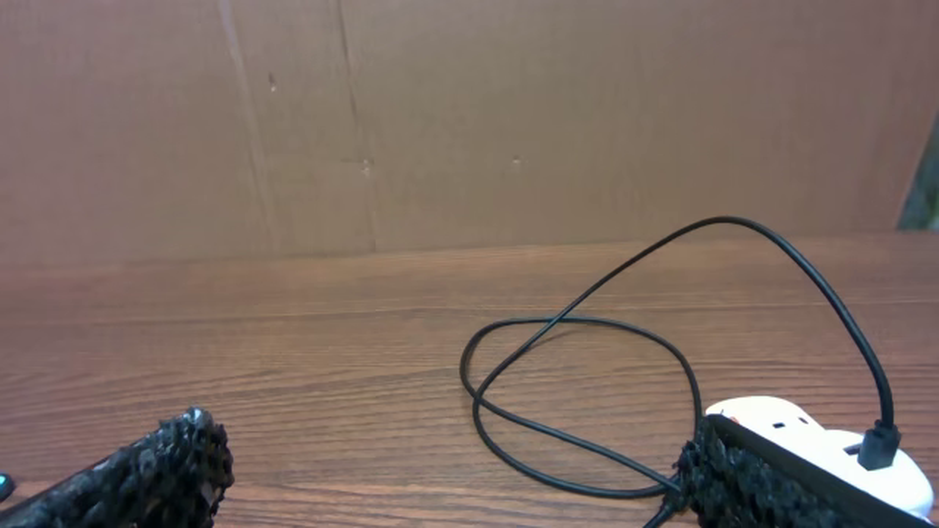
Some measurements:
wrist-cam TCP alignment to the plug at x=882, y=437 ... Right by 19.1 cm, down by 9.2 cm
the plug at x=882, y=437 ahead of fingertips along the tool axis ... 9.3 cm
